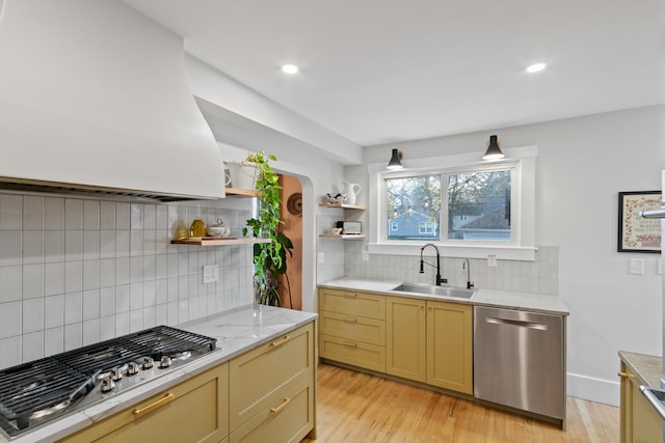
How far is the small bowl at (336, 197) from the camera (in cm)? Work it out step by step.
Opposite edges: (325, 197), (347, 198)
Actual span ~ 24.0 cm
Apparent span = sqrt((347 - 325)**2 + (198 - 197)**2) = 22 px
Focal length ~ 320 px
Distance from the camera = focal length * actual span / apparent span = 320 * 24.0 / 22 = 349.1 cm
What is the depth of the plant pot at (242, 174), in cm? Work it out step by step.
Opposite edges: (227, 170), (257, 170)
Actual span ~ 20.2 cm
Apparent span = 257 - 227 = 30 px
Distance from the camera = focal length * actual span / apparent span = 320 * 20.2 / 30 = 215.5 cm
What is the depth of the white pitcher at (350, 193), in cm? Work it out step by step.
Opposite edges: (352, 182), (352, 205)
Actual span ~ 25.0 cm
Apparent span = 205 - 182 = 23 px
Distance from the camera = focal length * actual span / apparent span = 320 * 25.0 / 23 = 347.8 cm
